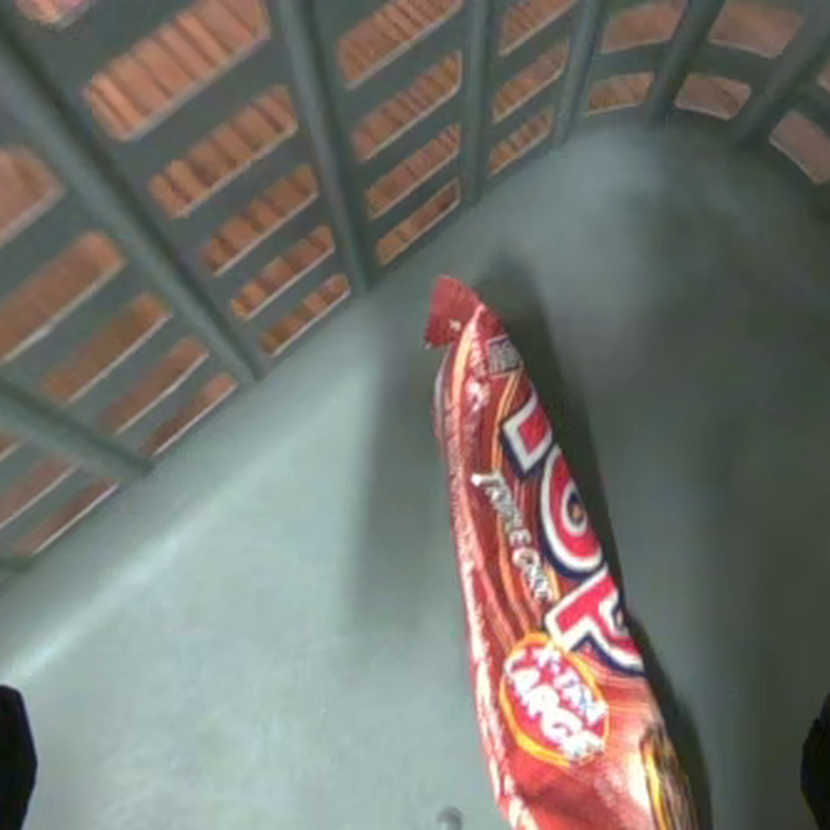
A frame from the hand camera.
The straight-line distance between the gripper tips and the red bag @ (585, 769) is 4.0 inches.
